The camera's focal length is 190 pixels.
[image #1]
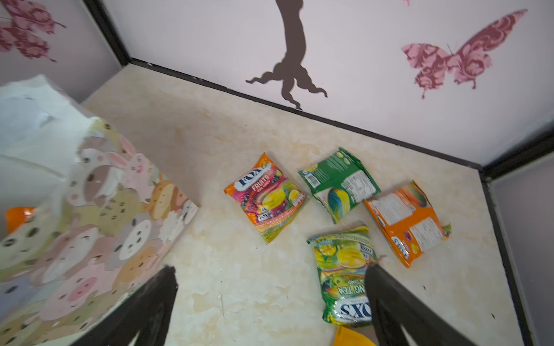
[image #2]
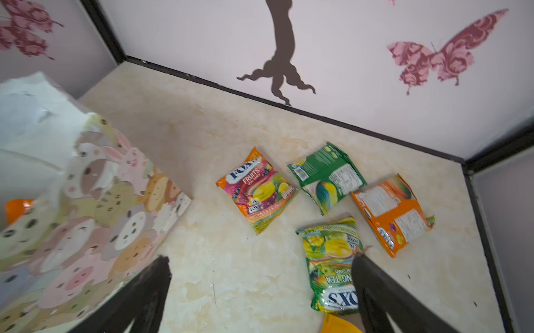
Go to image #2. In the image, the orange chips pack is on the right.
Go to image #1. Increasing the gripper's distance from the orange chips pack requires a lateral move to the left.
